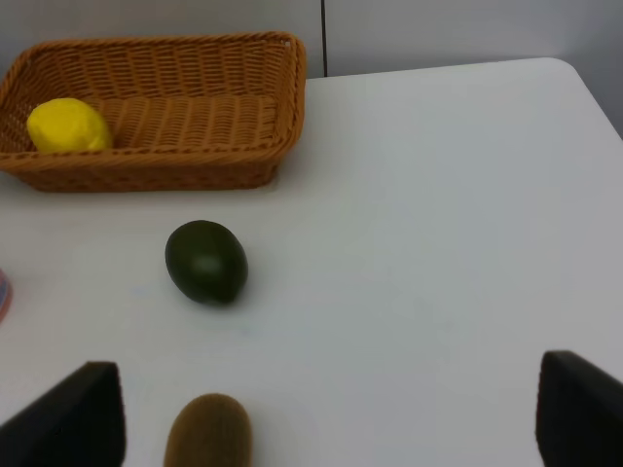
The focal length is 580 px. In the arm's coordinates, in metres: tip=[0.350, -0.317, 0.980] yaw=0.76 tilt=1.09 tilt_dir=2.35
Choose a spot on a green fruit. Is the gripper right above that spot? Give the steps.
Green fruit: pixel (205, 261)
Going straight down, the gripper lands: below the image
Error right in the image ~ -0.089 m
Error up in the image ~ 0.209 m
Image right, in the arm's axes = (cos(yaw), sin(yaw)) = (cos(0.76), sin(0.76)) = (0.725, 0.689)
Image up, in the arm's axes = (-sin(yaw), cos(yaw)) = (-0.689, 0.725)
Move = error right * image right + error up * image up = -0.089 * (0.725, 0.689) + 0.209 * (-0.689, 0.725) = (-0.209, 0.090) m
Target = tip + move = (0.350, -0.317) + (-0.209, 0.090) = (0.141, -0.227) m
Length of the move = sqrt((-0.209)**2 + 0.090**2) = 0.228 m
Lined up (within 0.02 m)? 0.228 >= 0.02, so no
